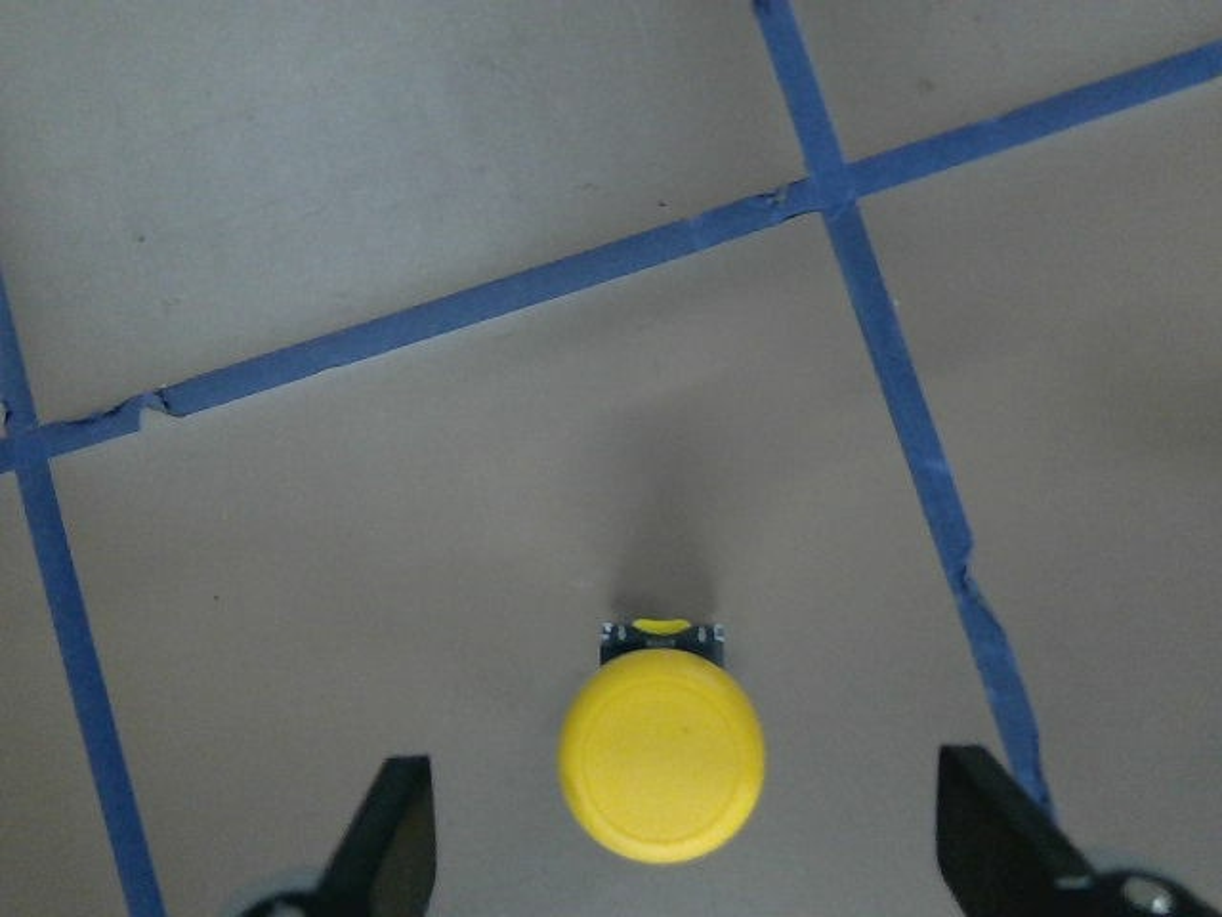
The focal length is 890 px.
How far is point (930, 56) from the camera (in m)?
0.247
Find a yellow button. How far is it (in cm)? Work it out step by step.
Position in the image: (663, 736)
Edge pixels: (662, 650), (662, 862)
Apparent size = 862 - 650 = 212 px
Actual size: about 4.1 cm
Depth = focal length * actual size / apparent size = 890 * 4.1 / 212 = 17.2 cm
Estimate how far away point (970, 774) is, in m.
0.134
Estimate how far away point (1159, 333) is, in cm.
23.7
